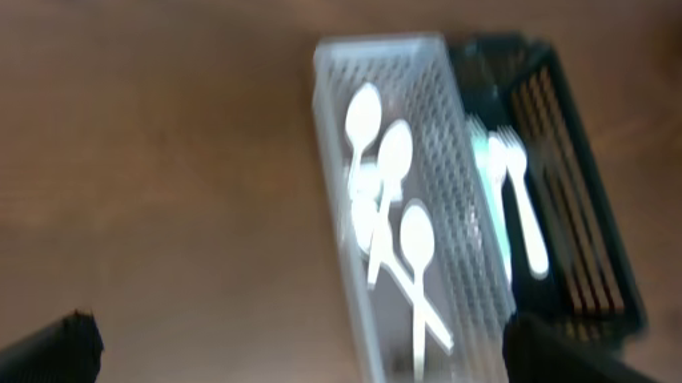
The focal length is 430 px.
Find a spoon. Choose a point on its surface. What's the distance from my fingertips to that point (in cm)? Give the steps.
Where the fingertips would meet: pixel (293, 337), depth ≈ 9.5 cm
Spoon: pixel (364, 109), depth ≈ 47.5 cm
Ahead = object depth - fingertip depth = 47.5 - 9.5 = 38.0 cm
Right of the fingertips ≈ 7.4 cm
Down from the fingertips ≈ -11.6 cm
Total distance = √(ahead² + right² + down²) = √(38.0² + 7.4² + (-11.6)²) = 40.4 cm
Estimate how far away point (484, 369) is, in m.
0.393
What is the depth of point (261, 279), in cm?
42.0
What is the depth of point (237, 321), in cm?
40.7
